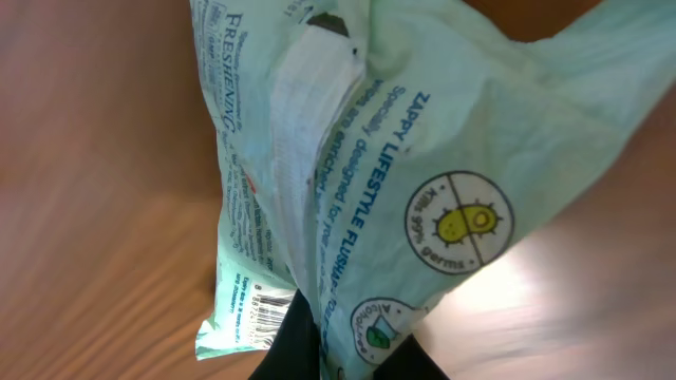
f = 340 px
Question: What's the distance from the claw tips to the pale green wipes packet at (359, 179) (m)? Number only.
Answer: 0.049

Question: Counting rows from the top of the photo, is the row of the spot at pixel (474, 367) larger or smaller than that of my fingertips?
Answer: larger

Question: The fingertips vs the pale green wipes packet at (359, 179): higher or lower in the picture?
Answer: lower

